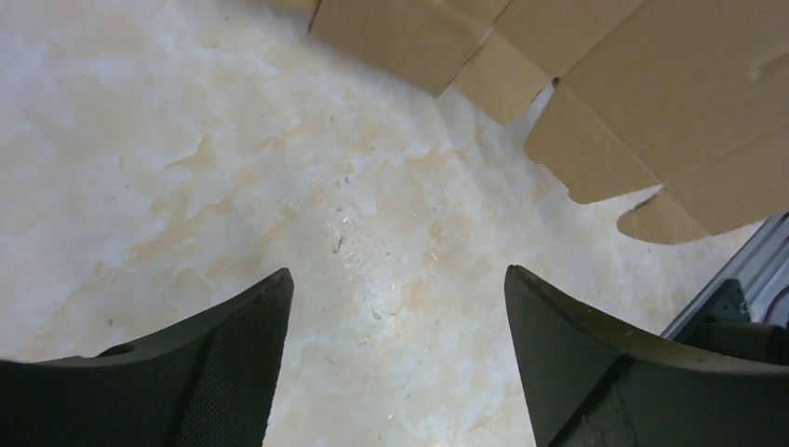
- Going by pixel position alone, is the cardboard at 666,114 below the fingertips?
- No.
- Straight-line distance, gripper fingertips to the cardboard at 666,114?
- 163 mm.
